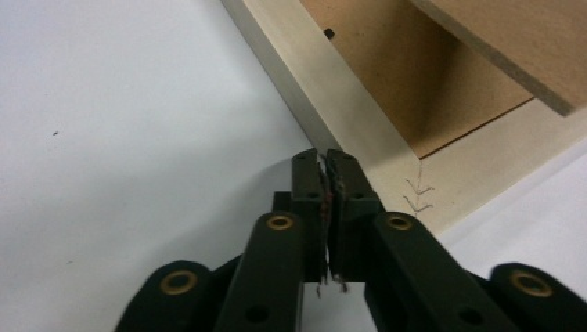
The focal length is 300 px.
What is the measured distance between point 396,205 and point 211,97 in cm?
8.5

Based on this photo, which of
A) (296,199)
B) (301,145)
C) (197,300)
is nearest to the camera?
(197,300)

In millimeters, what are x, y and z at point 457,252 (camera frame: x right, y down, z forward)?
(58, 31, 106)

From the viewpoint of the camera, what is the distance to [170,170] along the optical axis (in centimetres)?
11.2

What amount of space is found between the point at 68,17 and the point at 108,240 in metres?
0.106

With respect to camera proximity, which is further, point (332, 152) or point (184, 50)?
point (184, 50)

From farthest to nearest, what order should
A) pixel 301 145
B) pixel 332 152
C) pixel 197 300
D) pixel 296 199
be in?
pixel 301 145 → pixel 332 152 → pixel 296 199 → pixel 197 300

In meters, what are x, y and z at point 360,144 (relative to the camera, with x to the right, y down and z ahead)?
(0.022, -0.007, 0.100)

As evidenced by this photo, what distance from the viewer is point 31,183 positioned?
10.3 centimetres

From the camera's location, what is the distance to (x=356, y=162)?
90 mm

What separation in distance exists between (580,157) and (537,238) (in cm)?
4.7

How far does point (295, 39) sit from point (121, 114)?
0.074 meters

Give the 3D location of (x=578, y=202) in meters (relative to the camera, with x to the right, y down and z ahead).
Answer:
(0.121, 0.016, 0.127)

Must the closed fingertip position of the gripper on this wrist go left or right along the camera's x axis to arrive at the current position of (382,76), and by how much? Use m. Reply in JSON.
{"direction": "right", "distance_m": 0.030}

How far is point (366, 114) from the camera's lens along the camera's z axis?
0.104 m

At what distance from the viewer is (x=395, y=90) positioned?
0.426ft

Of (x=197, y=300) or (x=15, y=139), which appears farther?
(x=15, y=139)

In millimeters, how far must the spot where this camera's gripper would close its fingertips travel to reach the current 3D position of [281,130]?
25

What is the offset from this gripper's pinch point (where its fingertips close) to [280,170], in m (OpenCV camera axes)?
(-0.015, 0.000, 0.005)

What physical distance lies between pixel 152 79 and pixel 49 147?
46 millimetres

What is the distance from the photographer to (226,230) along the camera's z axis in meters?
0.105

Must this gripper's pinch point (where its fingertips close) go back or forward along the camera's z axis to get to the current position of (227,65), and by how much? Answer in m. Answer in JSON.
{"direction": "forward", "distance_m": 0.023}

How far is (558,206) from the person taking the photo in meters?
0.125

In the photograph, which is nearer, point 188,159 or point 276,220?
point 276,220

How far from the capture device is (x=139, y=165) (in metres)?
0.111

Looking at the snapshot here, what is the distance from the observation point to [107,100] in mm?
120

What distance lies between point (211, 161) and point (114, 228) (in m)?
0.040
